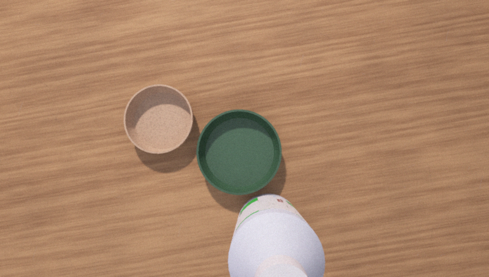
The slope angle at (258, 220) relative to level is 57°.
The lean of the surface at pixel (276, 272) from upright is 90°.
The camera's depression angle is 85°.
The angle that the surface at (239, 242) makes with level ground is 56°.
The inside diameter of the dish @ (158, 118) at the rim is 6.8 cm.
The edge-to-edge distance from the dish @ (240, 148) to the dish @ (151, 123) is 1.1 cm.
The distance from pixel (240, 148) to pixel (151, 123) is 9.8 cm.
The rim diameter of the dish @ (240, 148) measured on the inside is 8.1 cm.
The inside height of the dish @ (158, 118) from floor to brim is 1.4 cm.
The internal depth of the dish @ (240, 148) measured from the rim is 1.3 cm.
